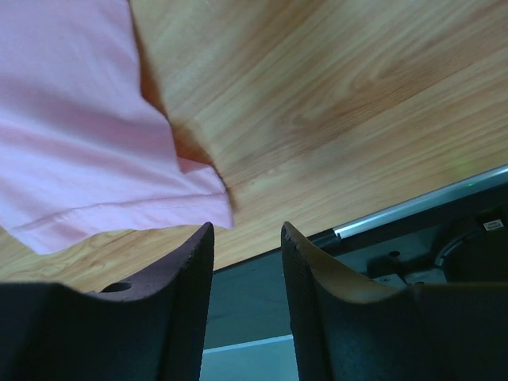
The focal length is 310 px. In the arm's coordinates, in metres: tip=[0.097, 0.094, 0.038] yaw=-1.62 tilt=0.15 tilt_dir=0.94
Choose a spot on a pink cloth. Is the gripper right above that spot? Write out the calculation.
Pink cloth: pixel (90, 166)
Going straight down, the gripper lands at: (255, 188)
Offset right in the image ≈ -0.092 m
Offset up in the image ≈ 0.010 m
Image right, in the arm's axes = (cos(yaw), sin(yaw)) = (cos(-1.62), sin(-1.62)) = (-0.049, -0.999)
Image up, in the arm's axes = (-sin(yaw), cos(yaw)) = (0.999, -0.049)
Move = offset right × image right + offset up × image up = -0.092 × (-0.049, -0.999) + 0.010 × (0.999, -0.049) = (0.014, 0.091) m
Goal = tip + move = (0.097, 0.094) + (0.014, 0.091) = (0.111, 0.185) m
Length of the move = √(0.014² + 0.091²) = 0.092 m
Lined up (within 0.02 m)? 0.092 ≥ 0.02, so no
